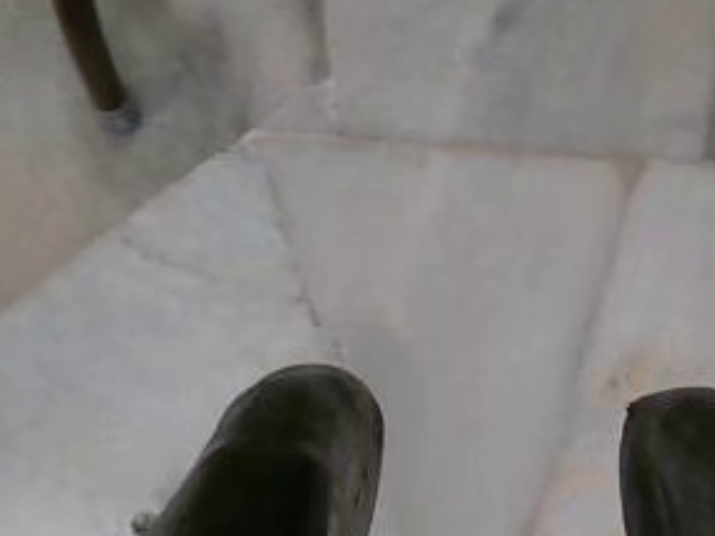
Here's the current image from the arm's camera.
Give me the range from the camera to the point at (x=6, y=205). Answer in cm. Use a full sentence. The point at (x=6, y=205) is at a depth of 64.8 cm.
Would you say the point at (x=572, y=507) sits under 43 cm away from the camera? No
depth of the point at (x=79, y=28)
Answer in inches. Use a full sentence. From the viewpoint of this photo, the point at (x=79, y=28) is 21.7 in away.
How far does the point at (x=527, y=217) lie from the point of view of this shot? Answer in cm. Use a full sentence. Seen from the camera, the point at (x=527, y=217) lies at a depth of 64.4 cm.
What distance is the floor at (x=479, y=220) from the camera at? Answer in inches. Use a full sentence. The floor at (x=479, y=220) appears at a camera distance of 25.4 in.
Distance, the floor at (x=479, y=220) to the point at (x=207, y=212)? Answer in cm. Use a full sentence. Between the floor at (x=479, y=220) and the point at (x=207, y=212), the distance is 17.0 cm.
